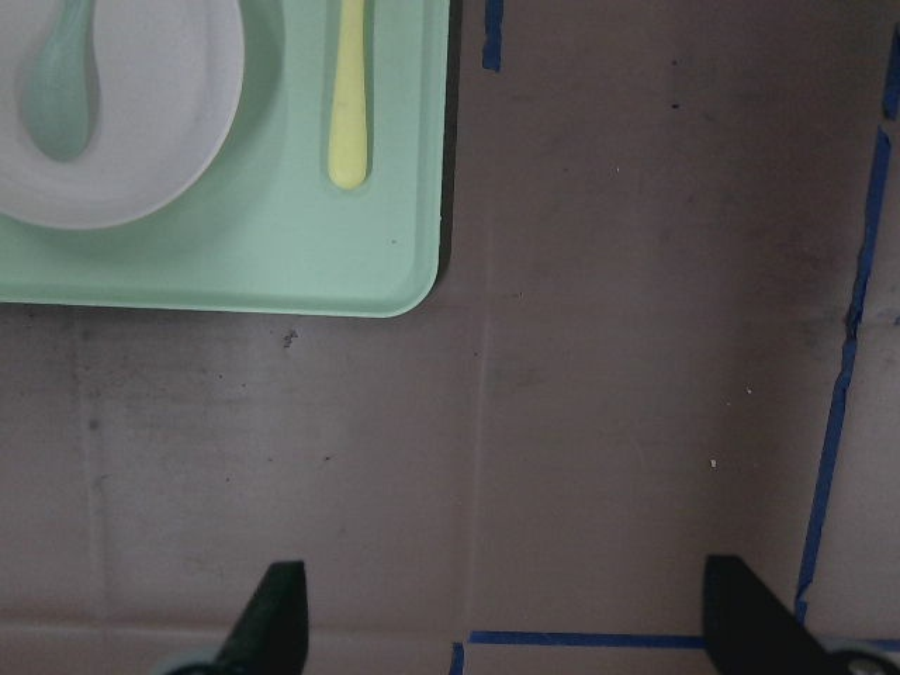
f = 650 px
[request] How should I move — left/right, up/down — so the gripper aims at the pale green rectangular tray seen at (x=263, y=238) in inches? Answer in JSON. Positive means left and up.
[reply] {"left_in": 5.0, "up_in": 3.8}
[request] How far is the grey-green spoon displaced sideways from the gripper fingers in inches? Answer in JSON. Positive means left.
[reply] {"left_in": 9.3}
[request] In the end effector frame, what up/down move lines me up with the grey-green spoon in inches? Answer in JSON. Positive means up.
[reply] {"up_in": 7.2}
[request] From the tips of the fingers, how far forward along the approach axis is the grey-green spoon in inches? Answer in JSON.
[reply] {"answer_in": 8.9}
